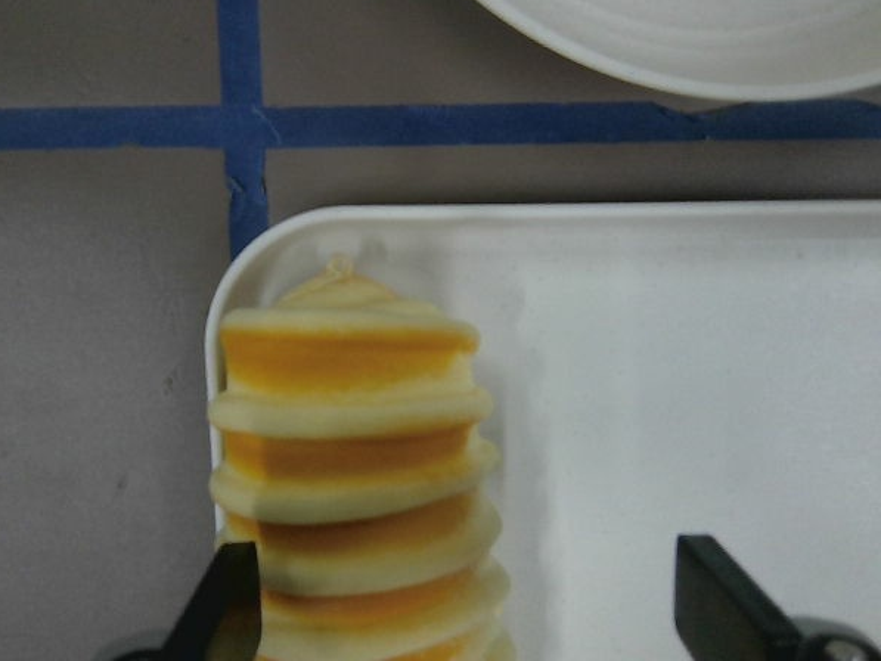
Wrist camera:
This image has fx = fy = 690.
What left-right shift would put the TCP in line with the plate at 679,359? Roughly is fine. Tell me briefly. Around 6 centimetres right.
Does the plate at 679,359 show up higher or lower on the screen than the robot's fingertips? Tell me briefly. In the image, the plate at 679,359 appears higher than the robot's fingertips.
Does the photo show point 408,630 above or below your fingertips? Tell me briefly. Point 408,630 appears below the fingertips in the photo.
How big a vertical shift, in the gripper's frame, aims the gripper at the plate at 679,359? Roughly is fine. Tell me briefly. Target offset 4 centimetres up.
